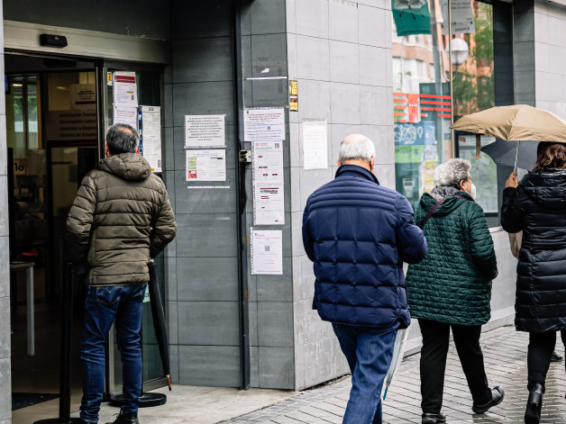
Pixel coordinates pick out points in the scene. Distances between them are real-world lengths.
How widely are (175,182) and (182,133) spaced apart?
391mm

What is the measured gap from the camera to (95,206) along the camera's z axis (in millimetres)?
6268

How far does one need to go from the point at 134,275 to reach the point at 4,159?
1168 millimetres

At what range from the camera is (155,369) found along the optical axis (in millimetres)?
7971

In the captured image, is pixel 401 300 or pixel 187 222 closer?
pixel 401 300

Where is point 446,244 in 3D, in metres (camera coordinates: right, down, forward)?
(1.06, 0.21, 6.56)

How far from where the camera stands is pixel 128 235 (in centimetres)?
634

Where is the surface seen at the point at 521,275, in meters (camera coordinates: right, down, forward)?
(1.59, 0.43, 6.73)

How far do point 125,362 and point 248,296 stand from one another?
1.56 m

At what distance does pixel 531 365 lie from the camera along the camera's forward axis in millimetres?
6780

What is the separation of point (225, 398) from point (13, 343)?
3.36 m

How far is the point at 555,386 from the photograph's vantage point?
8.03 meters

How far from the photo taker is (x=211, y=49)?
795 cm

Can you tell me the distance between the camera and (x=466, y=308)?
6537 mm

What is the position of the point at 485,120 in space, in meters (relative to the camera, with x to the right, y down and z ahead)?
(1.47, -0.67, 7.35)

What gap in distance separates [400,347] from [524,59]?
7.26 metres

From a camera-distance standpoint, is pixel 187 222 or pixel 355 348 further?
pixel 187 222

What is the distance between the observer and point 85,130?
361 inches

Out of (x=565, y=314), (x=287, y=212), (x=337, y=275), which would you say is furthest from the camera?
(x=287, y=212)

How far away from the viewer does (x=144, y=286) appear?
258 inches

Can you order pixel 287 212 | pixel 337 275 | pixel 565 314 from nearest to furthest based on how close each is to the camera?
1. pixel 337 275
2. pixel 565 314
3. pixel 287 212

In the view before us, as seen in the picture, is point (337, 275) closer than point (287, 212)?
Yes

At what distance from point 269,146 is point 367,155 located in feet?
7.78
